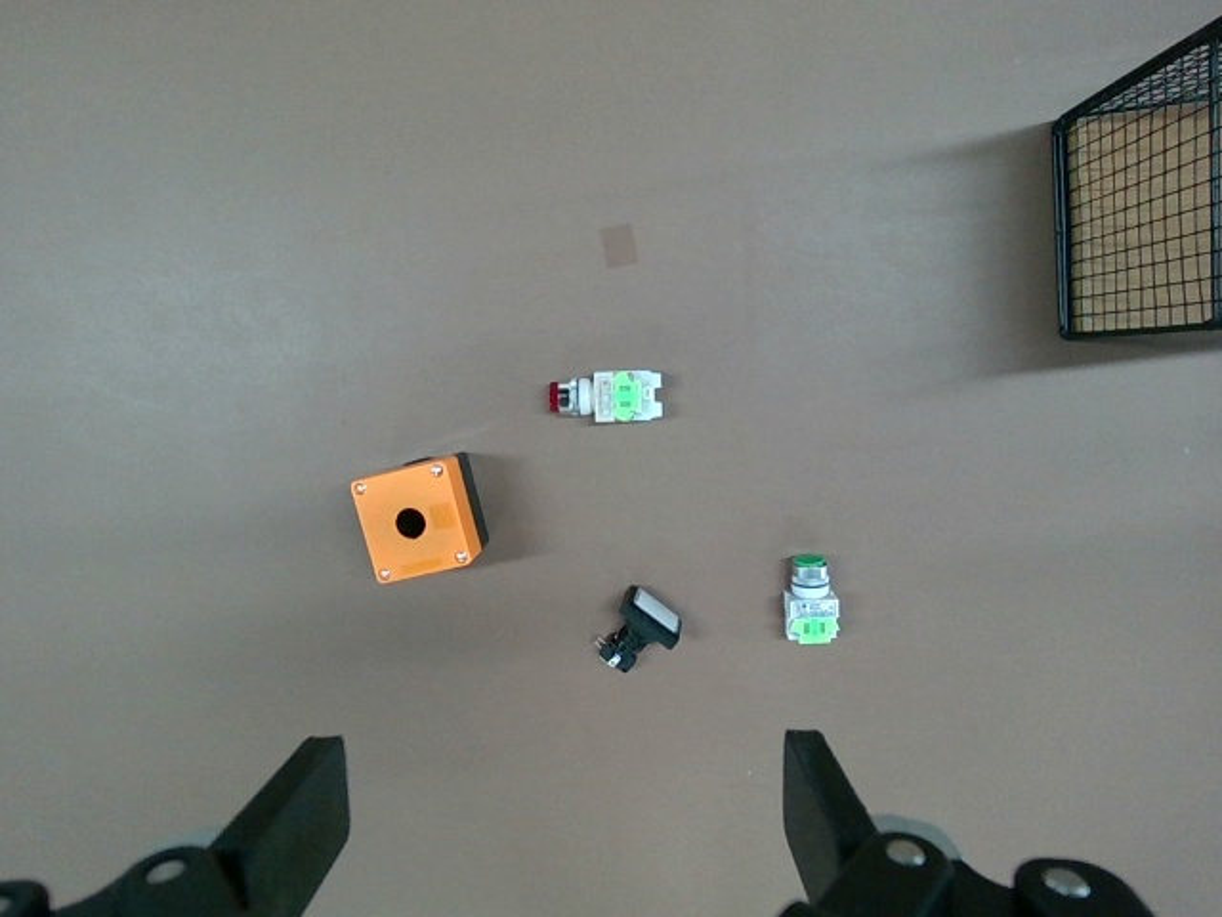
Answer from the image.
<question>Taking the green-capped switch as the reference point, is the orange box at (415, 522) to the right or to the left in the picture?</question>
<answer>left</answer>
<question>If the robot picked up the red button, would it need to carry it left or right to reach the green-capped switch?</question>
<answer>right</answer>
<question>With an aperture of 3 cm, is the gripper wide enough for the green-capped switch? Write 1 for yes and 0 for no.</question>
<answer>0</answer>
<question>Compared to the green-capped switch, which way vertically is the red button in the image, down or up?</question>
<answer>up</answer>
